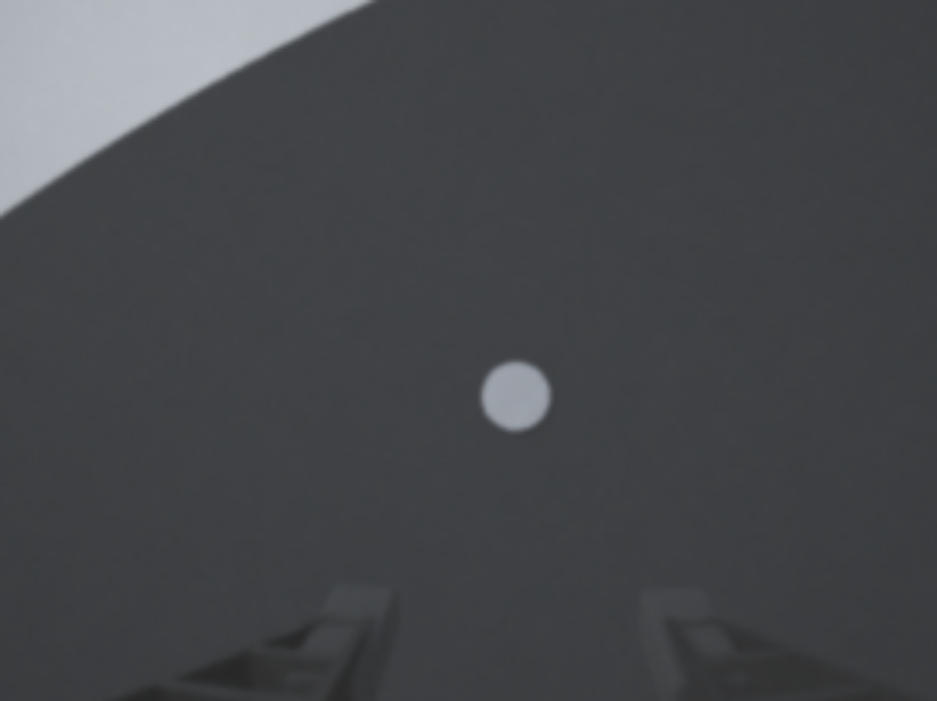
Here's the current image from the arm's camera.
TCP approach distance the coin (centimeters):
18.6
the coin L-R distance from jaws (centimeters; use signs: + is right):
-0.2
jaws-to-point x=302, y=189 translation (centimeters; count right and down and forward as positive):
[-9.3, -8.0, 21.6]
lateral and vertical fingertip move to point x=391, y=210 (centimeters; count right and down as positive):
[-5.3, -7.0]
